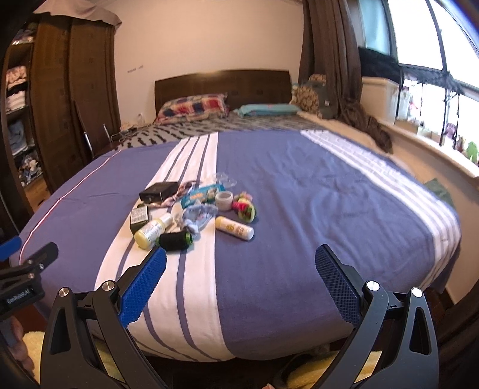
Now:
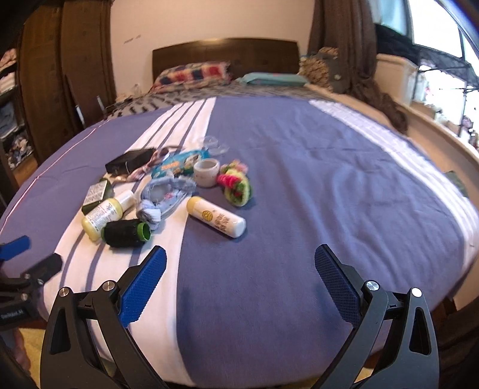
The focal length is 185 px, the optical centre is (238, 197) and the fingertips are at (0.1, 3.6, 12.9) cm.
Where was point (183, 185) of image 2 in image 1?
[209, 210]
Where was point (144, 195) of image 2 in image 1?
[185, 216]
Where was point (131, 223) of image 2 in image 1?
[181, 234]
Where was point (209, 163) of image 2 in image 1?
[225, 194]
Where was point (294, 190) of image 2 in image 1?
[284, 211]
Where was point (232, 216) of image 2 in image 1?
[245, 227]
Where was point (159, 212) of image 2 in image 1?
[197, 227]
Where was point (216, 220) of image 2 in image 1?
[236, 229]
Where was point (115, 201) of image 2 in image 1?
[160, 220]
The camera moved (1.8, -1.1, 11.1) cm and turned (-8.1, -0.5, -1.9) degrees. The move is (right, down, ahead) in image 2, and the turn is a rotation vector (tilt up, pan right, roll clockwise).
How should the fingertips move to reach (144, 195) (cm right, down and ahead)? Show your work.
Same point in image 1: (185, 216)
Lens distortion: too large to triangulate
Estimated depth ~ 18.3 cm
Right of the camera ~ -10.3 cm
Down from the camera ~ -0.2 cm
Offset = (right, down, depth) - fingertips = (-10.3, -0.2, 18.3) - (0.1, 3.6, 12.9) = (-10.4, -3.8, 5.4) cm
Between the fingers? no
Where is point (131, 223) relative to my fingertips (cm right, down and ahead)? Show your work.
Same point in image 1: (181, 234)
Lens distortion: too large to triangulate
Estimated depth ~ 15.2 cm
Right of the camera ~ -10.1 cm
Down from the camera ~ 2.5 cm
Offset = (right, down, depth) - fingertips = (-10.1, 2.5, 15.2) - (0.1, 3.6, 12.9) = (-10.2, -1.1, 2.3) cm
Between the fingers? no
